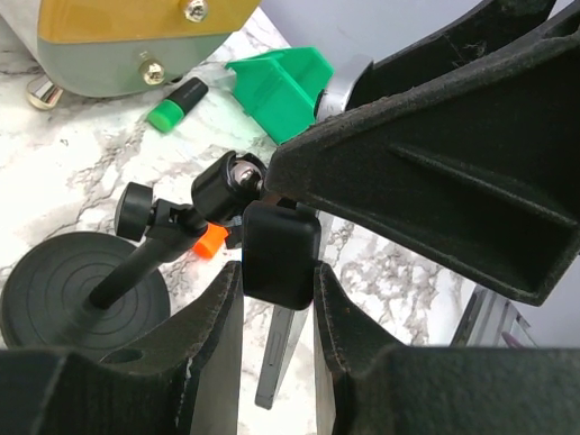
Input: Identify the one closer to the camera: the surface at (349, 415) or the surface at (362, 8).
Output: The surface at (349, 415)
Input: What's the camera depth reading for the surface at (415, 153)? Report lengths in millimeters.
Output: Approx. 113 mm
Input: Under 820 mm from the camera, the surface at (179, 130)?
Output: Yes
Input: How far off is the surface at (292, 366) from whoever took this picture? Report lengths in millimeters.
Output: Approx. 403 mm
